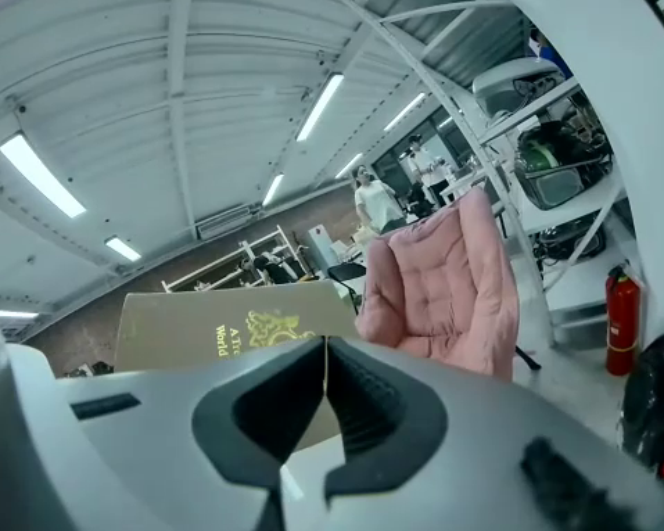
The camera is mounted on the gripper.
[INFO] distance from camera to point column 340, row 149: 4.6 m.
[INFO] depth of point column 387, row 157: 4.8 m.
[INFO] point column 449, row 305 or point column 311, row 122 nearer camera: Point column 449, row 305.
[INFO] point column 295, row 196 observed depth: 5.0 m.
[INFO] point column 438, row 133 to point column 295, row 196 straight line: 3.8 m.
[INFO] measured depth of point column 510, row 208: 0.6 m.
[INFO] direct distance point column 387, row 157–point column 510, row 208: 4.9 m.
[INFO] point column 438, row 133 range from camera: 4.0 m.
